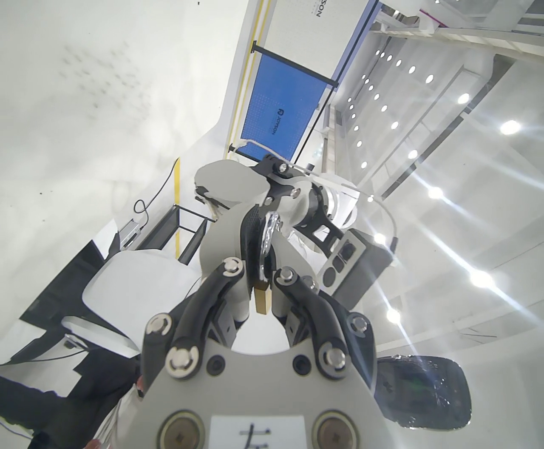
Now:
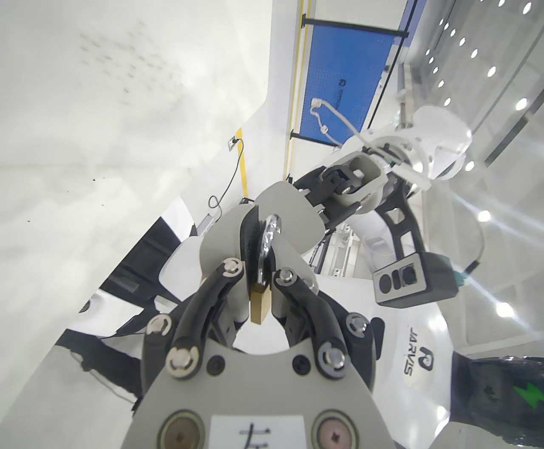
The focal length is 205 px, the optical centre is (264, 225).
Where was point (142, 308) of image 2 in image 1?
[44, 330]
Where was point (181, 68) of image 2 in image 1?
[152, 89]
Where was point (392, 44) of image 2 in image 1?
[325, 88]
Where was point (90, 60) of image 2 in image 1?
[68, 73]
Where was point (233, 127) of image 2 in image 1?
[186, 145]
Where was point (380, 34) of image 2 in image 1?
[316, 79]
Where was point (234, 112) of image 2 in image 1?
[190, 131]
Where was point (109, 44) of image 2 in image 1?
[91, 60]
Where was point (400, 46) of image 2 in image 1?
[330, 93]
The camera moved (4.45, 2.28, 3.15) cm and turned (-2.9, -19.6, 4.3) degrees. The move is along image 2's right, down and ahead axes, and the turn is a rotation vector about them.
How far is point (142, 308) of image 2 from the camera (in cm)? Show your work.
In image 1: (44, 330)
Lens distortion: too large to triangulate
Estimated depth ≈ 86.7 cm
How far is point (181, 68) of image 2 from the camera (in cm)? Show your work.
In image 1: (152, 89)
Lens distortion: too large to triangulate
Estimated depth ≈ 27.8 cm
